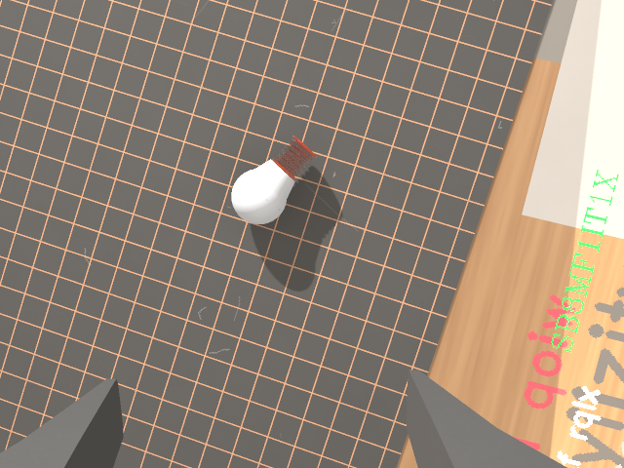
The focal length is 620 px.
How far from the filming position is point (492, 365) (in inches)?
13.08

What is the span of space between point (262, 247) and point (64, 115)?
0.133 metres

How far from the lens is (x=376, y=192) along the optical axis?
0.333 metres

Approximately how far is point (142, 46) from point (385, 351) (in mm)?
212

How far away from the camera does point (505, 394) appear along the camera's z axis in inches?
13.07

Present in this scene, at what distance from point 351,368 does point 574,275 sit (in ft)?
0.413

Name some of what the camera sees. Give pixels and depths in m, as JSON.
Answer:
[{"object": "bulb", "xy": [269, 184], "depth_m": 0.310}]

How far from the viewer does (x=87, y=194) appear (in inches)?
13.46

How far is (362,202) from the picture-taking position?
333mm

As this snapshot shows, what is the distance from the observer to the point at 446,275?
0.331 metres

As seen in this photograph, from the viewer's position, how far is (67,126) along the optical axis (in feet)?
1.121

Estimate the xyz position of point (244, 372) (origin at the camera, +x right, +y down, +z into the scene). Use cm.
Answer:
(-3.7, 7.6, 33.9)

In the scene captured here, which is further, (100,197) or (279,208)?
(100,197)

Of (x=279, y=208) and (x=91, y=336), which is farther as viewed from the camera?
(x=91, y=336)

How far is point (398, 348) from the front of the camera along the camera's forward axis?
33.4 cm

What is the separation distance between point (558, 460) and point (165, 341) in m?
0.218

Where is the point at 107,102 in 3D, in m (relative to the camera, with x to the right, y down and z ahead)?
(-0.113, -0.072, 0.340)
